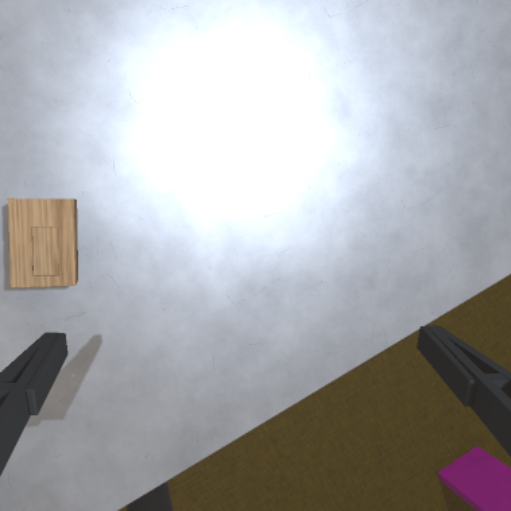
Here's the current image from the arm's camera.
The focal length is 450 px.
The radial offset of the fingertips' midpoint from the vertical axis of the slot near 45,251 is 92 mm.
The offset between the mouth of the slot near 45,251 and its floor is 4 mm.
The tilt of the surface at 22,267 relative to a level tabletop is 0°.
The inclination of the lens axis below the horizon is 71°.
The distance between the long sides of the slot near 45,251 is 21 mm.
